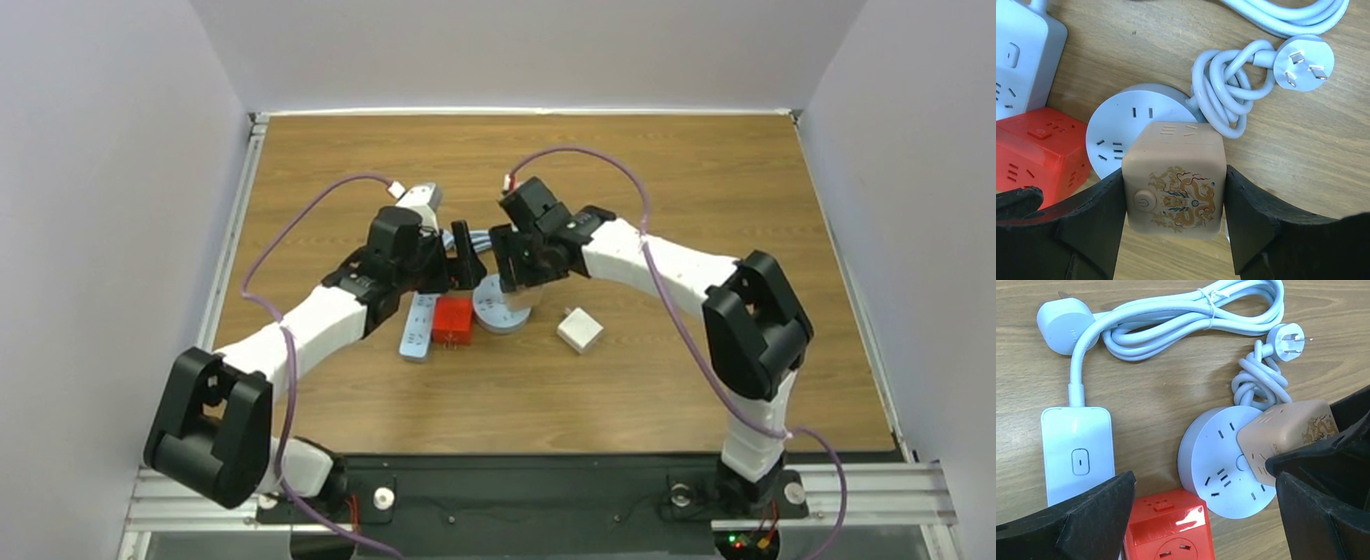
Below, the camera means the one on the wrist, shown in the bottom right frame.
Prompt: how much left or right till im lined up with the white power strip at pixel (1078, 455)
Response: 0.088 m left

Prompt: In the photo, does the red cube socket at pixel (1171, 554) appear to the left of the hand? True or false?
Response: true

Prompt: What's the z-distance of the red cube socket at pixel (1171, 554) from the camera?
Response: 0.181 m

